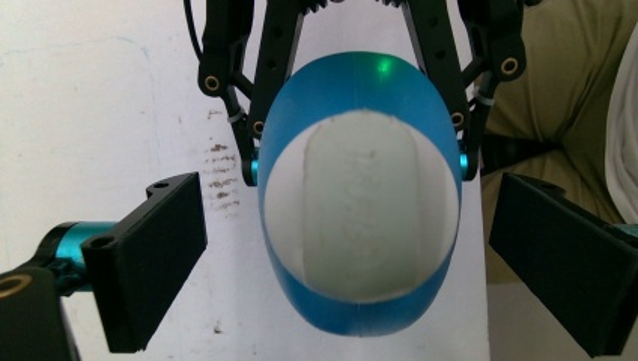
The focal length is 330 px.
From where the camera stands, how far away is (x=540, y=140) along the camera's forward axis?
454 mm

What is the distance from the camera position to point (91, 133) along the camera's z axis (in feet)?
1.065

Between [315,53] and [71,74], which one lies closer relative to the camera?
[315,53]

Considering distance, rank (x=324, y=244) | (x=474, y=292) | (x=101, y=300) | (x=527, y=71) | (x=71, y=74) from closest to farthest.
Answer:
(x=324, y=244) < (x=101, y=300) < (x=474, y=292) < (x=71, y=74) < (x=527, y=71)

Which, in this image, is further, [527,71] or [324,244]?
[527,71]

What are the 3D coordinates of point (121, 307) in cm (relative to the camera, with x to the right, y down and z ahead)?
(-4.8, 3.1, 7.9)

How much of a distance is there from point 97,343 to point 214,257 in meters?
0.161

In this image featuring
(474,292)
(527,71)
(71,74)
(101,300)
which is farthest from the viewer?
(527,71)

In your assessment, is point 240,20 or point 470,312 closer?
point 240,20

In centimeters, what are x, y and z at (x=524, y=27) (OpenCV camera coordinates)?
(24.4, -18.2, 38.5)

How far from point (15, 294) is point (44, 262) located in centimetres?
1.6

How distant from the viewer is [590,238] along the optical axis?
0.264 ft

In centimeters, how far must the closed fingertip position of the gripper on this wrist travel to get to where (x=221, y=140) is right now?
22.8

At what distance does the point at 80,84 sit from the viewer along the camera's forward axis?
12.75 inches

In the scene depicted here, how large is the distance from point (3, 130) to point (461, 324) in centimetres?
49.2

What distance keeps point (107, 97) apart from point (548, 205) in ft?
1.211

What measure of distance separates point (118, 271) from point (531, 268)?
11.8 cm

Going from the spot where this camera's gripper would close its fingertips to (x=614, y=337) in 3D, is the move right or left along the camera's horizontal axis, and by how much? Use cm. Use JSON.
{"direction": "right", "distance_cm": 6.0}

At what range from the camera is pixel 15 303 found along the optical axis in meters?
0.065

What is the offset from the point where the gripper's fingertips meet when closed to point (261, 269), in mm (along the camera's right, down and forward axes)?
(-66, 79, 202)

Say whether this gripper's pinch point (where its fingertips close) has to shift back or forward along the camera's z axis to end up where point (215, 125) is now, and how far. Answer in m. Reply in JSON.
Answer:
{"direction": "forward", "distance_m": 0.199}

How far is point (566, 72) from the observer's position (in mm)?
377

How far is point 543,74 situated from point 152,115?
0.441m

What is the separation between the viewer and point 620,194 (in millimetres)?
350

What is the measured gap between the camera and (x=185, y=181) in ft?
0.363

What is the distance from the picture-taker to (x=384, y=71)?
0.255 ft

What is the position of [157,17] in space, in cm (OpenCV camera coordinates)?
(-15.7, -15.8, 31.4)
